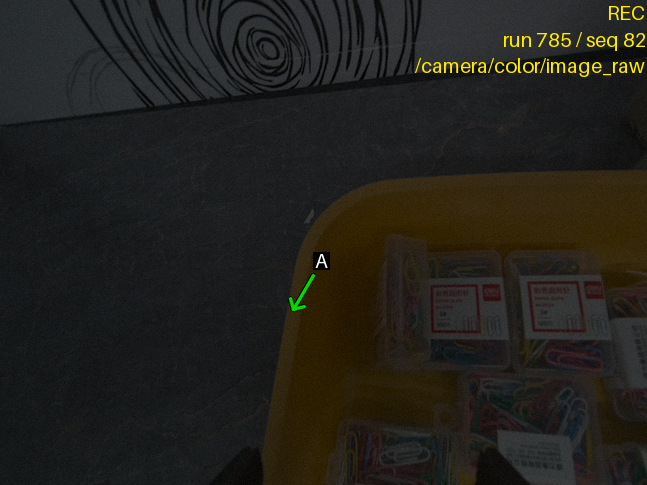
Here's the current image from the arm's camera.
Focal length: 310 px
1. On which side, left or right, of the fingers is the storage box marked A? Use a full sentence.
Relative to my fingers, the storage box marked A is on my left.
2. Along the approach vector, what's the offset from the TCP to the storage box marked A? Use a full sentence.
Counting only the direction the gripper points, the storage box marked A is ahead of the jaw tips by 0.071 meters.
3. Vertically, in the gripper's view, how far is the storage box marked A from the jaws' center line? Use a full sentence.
The TCP, moving up or down in the tool frame to center on the storage box marked A, needs to go 0.006 meters up.
